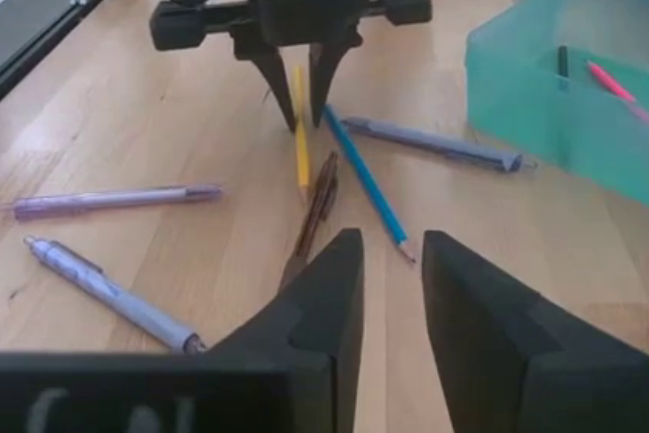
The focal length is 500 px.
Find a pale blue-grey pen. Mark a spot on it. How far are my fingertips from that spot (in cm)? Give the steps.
Where the fingertips would meet: pixel (393, 268), depth ≈ 10.9 cm
Pale blue-grey pen: pixel (493, 158), depth ≈ 34.5 cm
Ahead = object depth - fingertip depth = 34.5 - 10.9 = 23.6 cm
Right of the fingertips ≈ 9.2 cm
Down from the fingertips ≈ -3.5 cm
Distance = √(ahead² + right² + down²) = √(23.6² + 9.2² + (-3.5)²) = 25.6 cm
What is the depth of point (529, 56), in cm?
43.3
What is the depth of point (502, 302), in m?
0.075
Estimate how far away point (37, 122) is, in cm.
40.2
